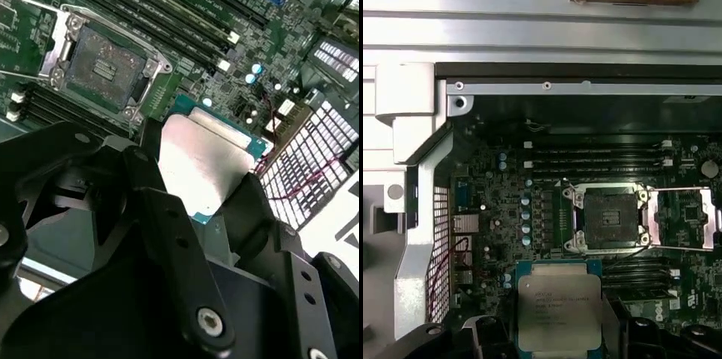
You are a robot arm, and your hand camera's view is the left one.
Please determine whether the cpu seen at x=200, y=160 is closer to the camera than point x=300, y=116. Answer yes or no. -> yes
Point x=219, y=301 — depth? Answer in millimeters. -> approx. 66 millimeters
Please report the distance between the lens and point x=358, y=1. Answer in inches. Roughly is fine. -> approx. 10 inches
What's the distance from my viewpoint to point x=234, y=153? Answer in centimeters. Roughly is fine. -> approx. 14 centimeters
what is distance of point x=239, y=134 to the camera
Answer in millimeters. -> approx. 140 millimeters
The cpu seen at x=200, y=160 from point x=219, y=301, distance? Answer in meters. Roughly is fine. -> approx. 0.08 meters
